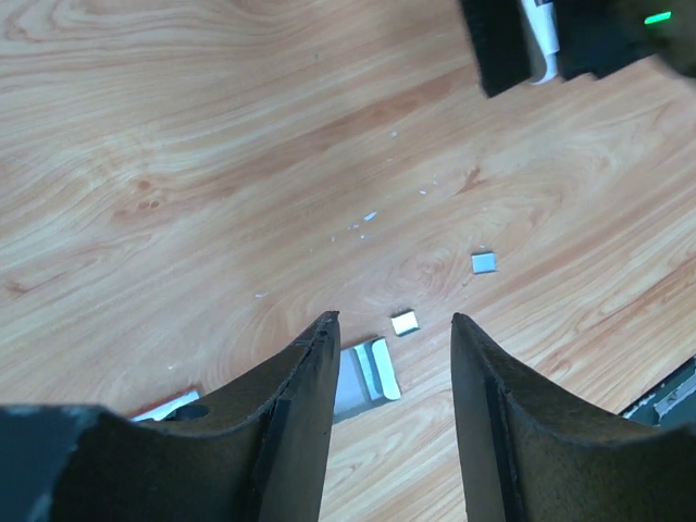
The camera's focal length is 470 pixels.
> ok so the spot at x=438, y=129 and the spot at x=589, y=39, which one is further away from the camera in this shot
The spot at x=438, y=129
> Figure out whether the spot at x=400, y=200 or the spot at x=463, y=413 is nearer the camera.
The spot at x=463, y=413
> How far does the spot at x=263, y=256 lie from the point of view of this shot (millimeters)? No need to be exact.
276 millimeters
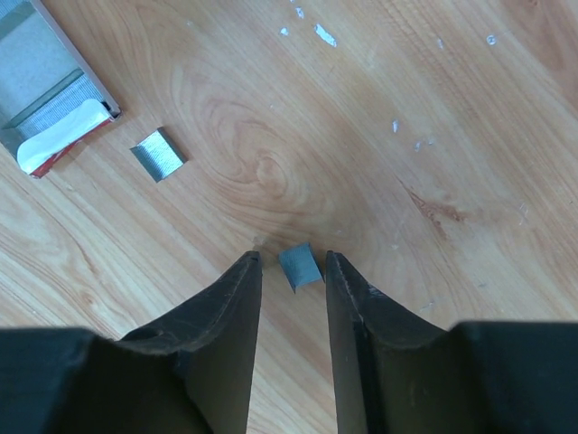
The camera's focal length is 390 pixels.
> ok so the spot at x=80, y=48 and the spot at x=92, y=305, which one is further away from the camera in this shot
The spot at x=92, y=305
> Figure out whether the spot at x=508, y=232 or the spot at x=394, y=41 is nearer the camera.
The spot at x=394, y=41
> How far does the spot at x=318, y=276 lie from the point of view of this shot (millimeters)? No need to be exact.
151 millimeters
